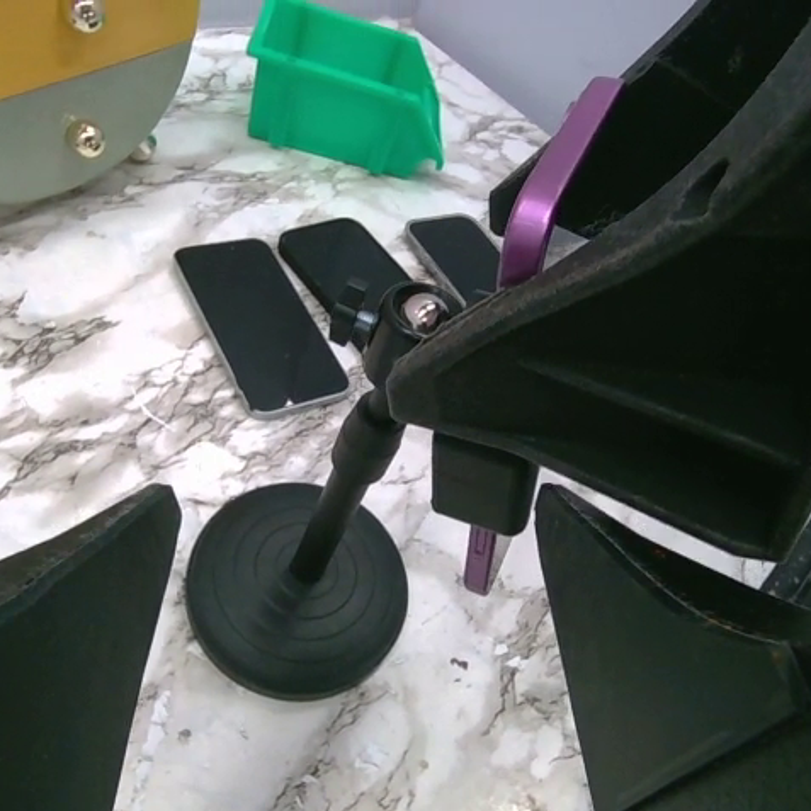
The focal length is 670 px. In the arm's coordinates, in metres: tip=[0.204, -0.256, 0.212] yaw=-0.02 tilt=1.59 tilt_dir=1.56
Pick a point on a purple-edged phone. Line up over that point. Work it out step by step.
Purple-edged phone: at (529, 228)
Going straight down, the gripper lands at: (239, 741)
Gap right in the image ≈ 0.014 m
Gap up in the image ≈ 0.021 m
Image right, in the arm's axes = (cos(yaw), sin(yaw)) = (cos(-0.02), sin(-0.02)) = (1.000, -0.020)
Image up, in the arm's axes = (-sin(yaw), cos(yaw)) = (0.020, 1.000)
Move = gap right × image right + gap up × image up = 0.014 × (1.000, -0.020) + 0.021 × (0.020, 1.000) = (0.014, 0.021) m
Target = tip + move = (0.204, -0.256) + (0.014, 0.021) = (0.218, -0.235) m
Length of the move = √(0.014² + 0.021²) = 0.025 m
Lined up to begin with (within 0.02 m)? 0.025 ≥ 0.02, so no
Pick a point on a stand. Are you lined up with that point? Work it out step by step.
Stand: at (296, 582)
Going straight down, the gripper lands at: (239, 741)
Gap right in the image ≈ 0.016 m
Gap up in the image ≈ 0.070 m
Image right, in the arm's axes = (cos(yaw), sin(yaw)) = (cos(-0.02), sin(-0.02)) = (1.000, -0.020)
Image up, in the arm's axes = (-sin(yaw), cos(yaw)) = (0.020, 1.000)
Move = gap right × image right + gap up × image up = 0.016 × (1.000, -0.020) + 0.070 × (0.020, 1.000) = (0.017, 0.070) m
Target = tip + move = (0.204, -0.256) + (0.017, 0.070) = (0.221, -0.186) m
Length of the move = √(0.017² + 0.070²) = 0.072 m
Lined up (within 0.02 m)? 0.072 ≥ 0.02, so no
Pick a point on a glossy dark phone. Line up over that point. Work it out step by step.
Glossy dark phone: at (330, 254)
Going straight down, the gripper lands at: (239, 741)
Gap right in the image ≈ 0.016 m
Gap up in the image ≈ 0.332 m
Image right, in the arm's axes = (cos(yaw), sin(yaw)) = (cos(-0.02), sin(-0.02)) = (1.000, -0.020)
Image up, in the arm's axes = (-sin(yaw), cos(yaw)) = (0.020, 1.000)
Move = gap right × image right + gap up × image up = 0.016 × (1.000, -0.020) + 0.332 × (0.020, 1.000) = (0.023, 0.332) m
Target = tip + move = (0.204, -0.256) + (0.023, 0.332) = (0.227, 0.076) m
Length of the move = √(0.023² + 0.332²) = 0.333 m
Lined up to begin with (within 0.02 m)? 0.333 ≥ 0.02, so no
